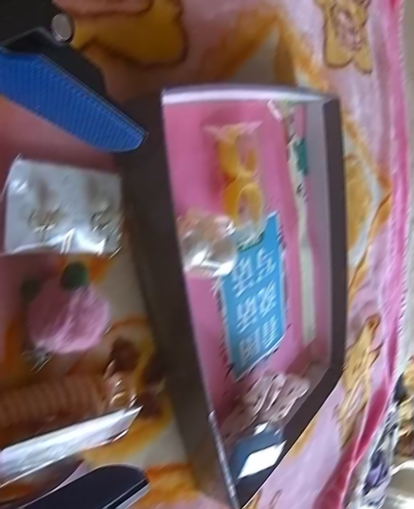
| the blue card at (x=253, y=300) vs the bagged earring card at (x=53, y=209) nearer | The bagged earring card. |
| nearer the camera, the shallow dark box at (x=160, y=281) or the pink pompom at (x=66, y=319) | The pink pompom. |
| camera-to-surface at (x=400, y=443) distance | 158.6 centimetres. |
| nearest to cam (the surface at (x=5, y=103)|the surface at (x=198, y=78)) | The surface at (x=5, y=103). |
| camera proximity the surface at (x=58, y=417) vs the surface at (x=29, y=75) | The surface at (x=29, y=75). |
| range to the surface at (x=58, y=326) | 15.3 centimetres. |
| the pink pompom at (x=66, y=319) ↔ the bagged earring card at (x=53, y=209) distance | 4.9 centimetres. |
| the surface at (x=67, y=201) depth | 17.0 centimetres. |
